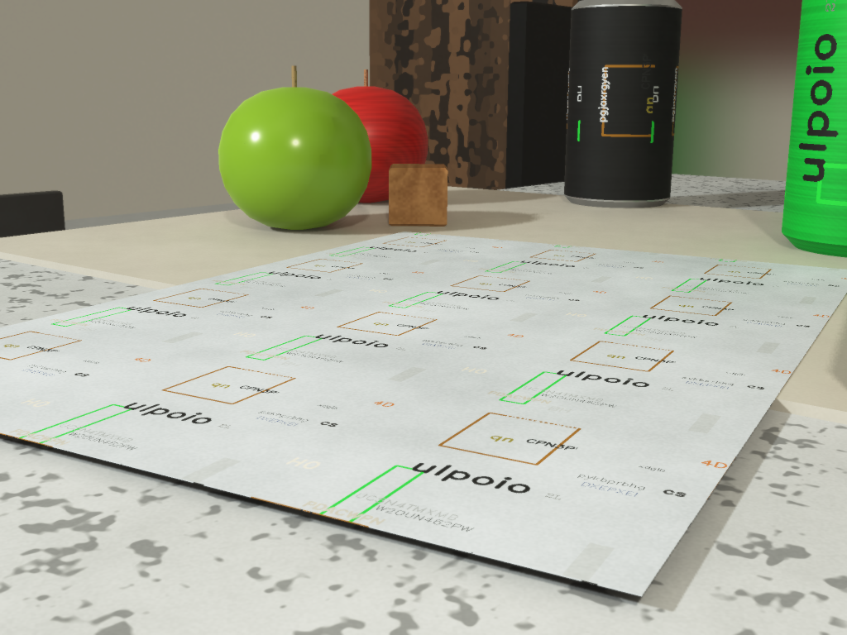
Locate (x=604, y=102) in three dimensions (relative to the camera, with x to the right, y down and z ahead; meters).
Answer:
(0.107, -0.128, 0.583)

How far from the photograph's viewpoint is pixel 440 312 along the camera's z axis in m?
0.312

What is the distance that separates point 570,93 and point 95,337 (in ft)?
1.319

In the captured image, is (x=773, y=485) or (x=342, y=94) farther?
(x=342, y=94)

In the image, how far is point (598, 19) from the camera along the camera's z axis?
57.6 cm

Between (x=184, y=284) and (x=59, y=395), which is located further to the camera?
(x=184, y=284)

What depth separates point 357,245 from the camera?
0.444 meters

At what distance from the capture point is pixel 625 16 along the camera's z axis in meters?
0.569

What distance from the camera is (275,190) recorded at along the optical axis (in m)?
0.460

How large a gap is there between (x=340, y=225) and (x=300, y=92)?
0.075 meters

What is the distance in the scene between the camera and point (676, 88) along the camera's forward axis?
0.596 meters

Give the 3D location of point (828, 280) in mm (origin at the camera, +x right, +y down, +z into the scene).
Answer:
(152, -14, 370)

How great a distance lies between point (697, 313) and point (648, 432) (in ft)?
0.390

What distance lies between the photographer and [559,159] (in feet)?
6.679

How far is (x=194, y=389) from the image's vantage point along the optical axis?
23.1 centimetres

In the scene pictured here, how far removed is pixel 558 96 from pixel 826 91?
5.338ft

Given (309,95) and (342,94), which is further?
(342,94)
